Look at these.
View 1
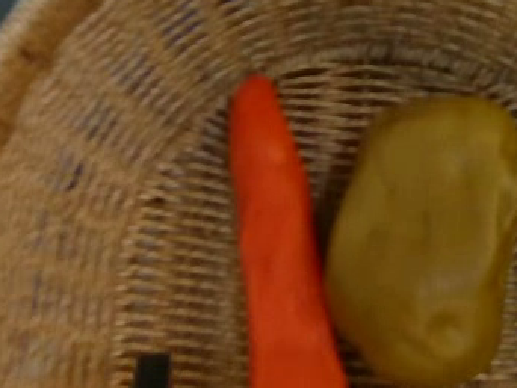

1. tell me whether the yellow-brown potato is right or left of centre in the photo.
right
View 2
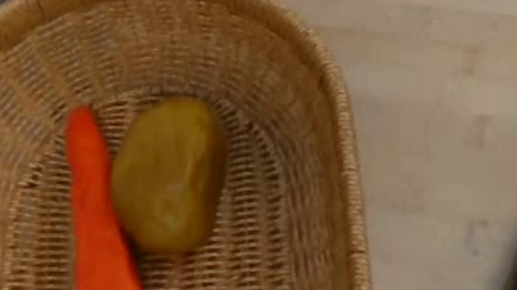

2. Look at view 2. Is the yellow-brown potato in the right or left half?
left
